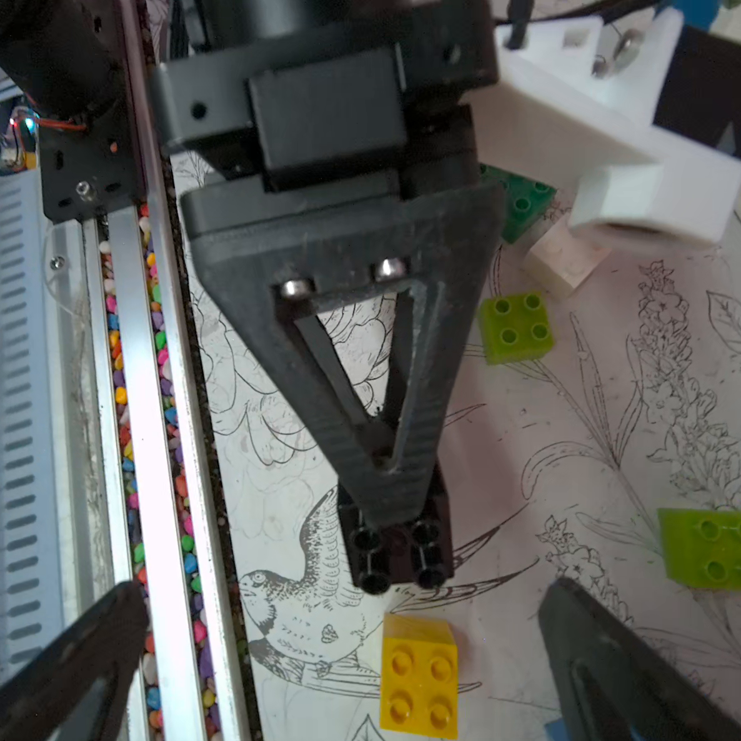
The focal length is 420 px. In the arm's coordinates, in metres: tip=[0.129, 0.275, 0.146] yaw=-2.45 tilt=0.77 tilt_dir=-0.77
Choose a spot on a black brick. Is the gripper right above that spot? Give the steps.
Black brick: at (395, 563)
Spot straight below the gripper: (355, 583)
Error right in the picture ≈ 0.012 m
Error up in the picture ≈ 0.005 m
Picture right, in the arm's axes = (cos(yaw), sin(yaw)) = (cos(-2.45), sin(-2.45)) = (-0.770, -0.638)
Picture up, in the arm's axes = (-sin(yaw), cos(yaw)) = (0.638, -0.770)
Move = error right · picture right + error up · picture up = 0.012 · (-0.770, -0.638) + 0.005 · (0.638, -0.770) = (-0.006, -0.012) m
Goal = tip + move = (0.129, 0.275) + (-0.006, -0.012) = (0.123, 0.263) m
Length of the move = √((-0.006)² + (-0.012)²) = 0.013 m
Lined up (within 0.02 m)? 0.013 < 0.02, so yes
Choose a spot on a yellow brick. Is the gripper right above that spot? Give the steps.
Yellow brick: at (418, 677)
Spot straight below the gripper: (355, 583)
Error right in the picture ≈ 0.021 m
Error up in the picture ≈ -0.043 m
Picture right, in the arm's axes = (cos(yaw), sin(yaw)) = (cos(-2.45), sin(-2.45)) = (-0.770, -0.638)
Picture up, in the arm's axes = (-sin(yaw), cos(yaw)) = (0.638, -0.770)
Move = error right · picture right + error up · picture up = 0.021 · (-0.770, -0.638) + (-0.043) · (0.638, -0.770) = (-0.044, 0.020) m
Goal = tip + move = (0.129, 0.275) + (-0.044, 0.020) = (0.085, 0.295) m
Length of the move = √((-0.044)² + 0.020²) = 0.048 m
Lined up (within 0.02 m)? 0.048 ≥ 0.02, so no
